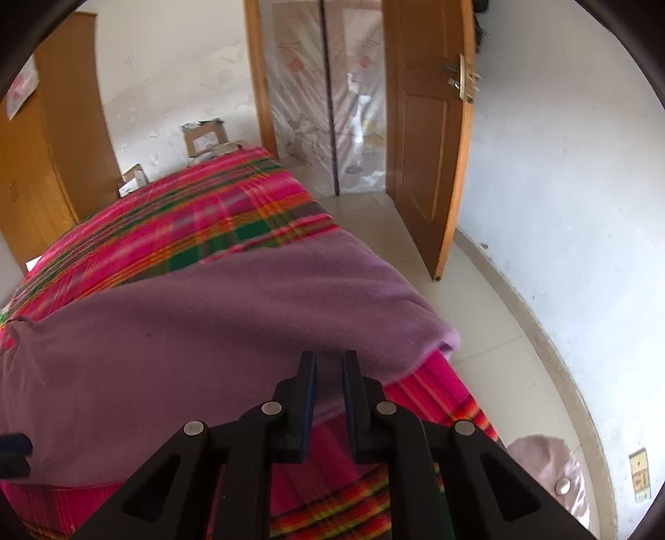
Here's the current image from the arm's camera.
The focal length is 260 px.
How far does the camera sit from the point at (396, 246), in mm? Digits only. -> 1350
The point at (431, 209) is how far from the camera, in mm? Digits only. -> 1060
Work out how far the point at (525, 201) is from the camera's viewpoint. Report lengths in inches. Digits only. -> 29.9
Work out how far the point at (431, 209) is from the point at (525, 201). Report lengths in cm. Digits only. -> 44.3
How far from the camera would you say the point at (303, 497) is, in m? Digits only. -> 0.089
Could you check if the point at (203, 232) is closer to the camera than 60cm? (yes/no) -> Yes
